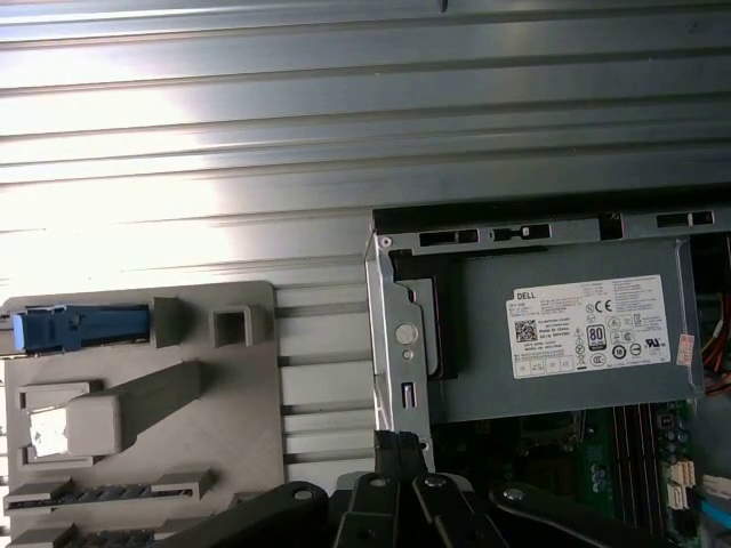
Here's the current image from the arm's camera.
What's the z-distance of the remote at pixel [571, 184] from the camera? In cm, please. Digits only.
remote not found

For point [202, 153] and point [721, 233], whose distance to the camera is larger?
point [202, 153]

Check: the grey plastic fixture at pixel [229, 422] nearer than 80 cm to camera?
yes

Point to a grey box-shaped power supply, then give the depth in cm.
[583, 331], 21.6 cm

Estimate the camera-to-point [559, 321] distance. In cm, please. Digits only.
21.6

